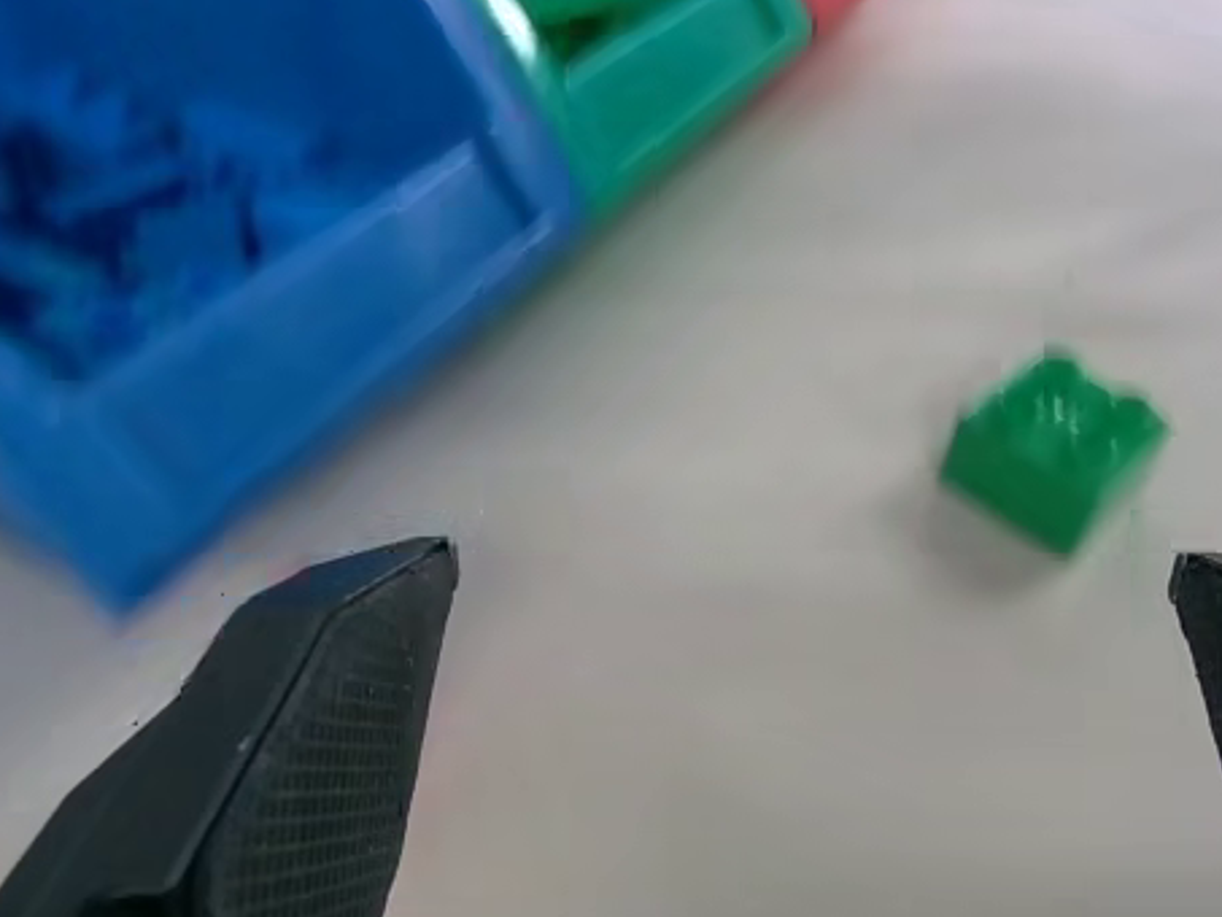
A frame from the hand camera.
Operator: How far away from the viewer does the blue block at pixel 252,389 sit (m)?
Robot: 0.157 m.
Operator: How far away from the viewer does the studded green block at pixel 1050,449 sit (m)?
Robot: 0.199 m.
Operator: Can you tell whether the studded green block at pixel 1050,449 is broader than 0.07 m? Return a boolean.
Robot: False
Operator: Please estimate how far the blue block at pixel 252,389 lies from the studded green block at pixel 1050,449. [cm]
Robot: 13.7 cm.
